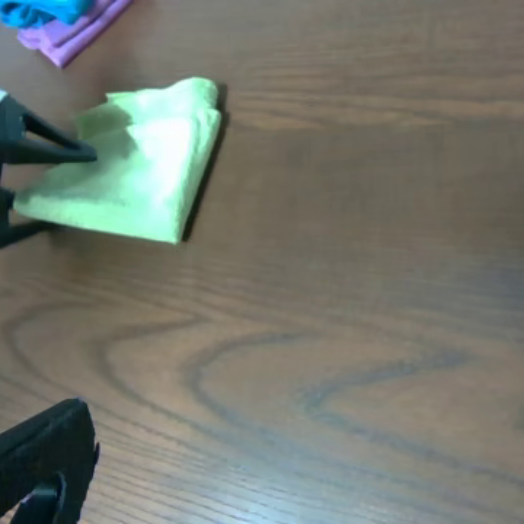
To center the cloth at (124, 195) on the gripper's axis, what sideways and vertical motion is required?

Left 0.168 meters and down 0.048 meters.

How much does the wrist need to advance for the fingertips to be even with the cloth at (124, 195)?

0.321 meters.

